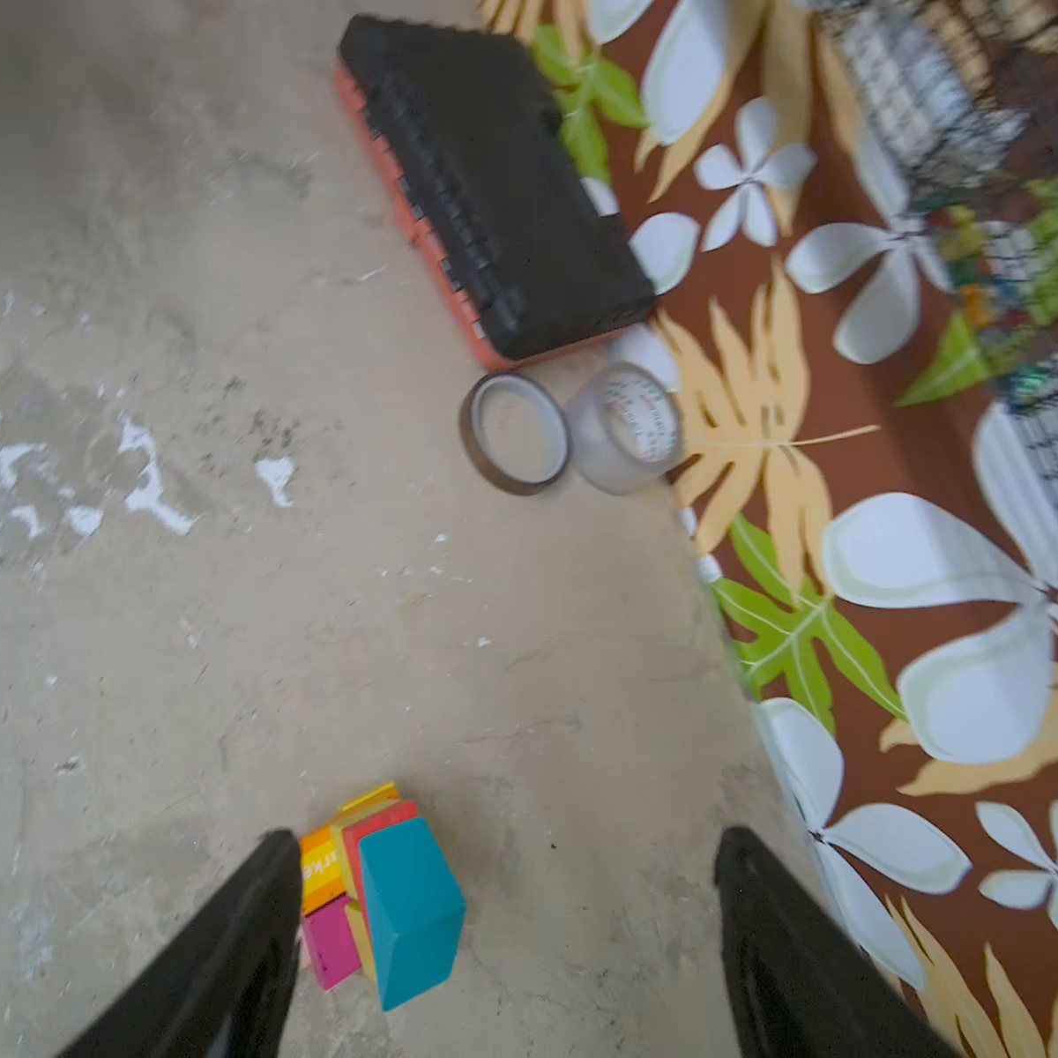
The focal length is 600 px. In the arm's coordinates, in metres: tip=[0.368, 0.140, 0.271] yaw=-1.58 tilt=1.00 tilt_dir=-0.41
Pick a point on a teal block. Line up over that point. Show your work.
Teal block: pixel (412, 894)
Where the gripper would land: (233, 828)
Error right in the picture ≈ 0.051 m
Error up in the picture ≈ -0.021 m
Picture right, in the arm's axes = (cos(yaw), sin(yaw)) = (cos(-1.58), sin(-1.58)) = (-0.009, -1.000)
Picture up, in the arm's axes = (-sin(yaw), cos(yaw)) = (1.000, -0.009)
Move = error right × picture right + error up × picture up = 0.051 × (-0.009, -1.000) + (-0.021) × (1.000, -0.009) = (-0.021, -0.051) m
Goal = tip + move = (0.368, 0.140) + (-0.021, -0.051) = (0.347, 0.089) m
Distance to move = √((-0.021)² + (-0.051)²) = 0.055 m
Lined up before moving (within 0.02 m)? 0.055 ≥ 0.02, so no
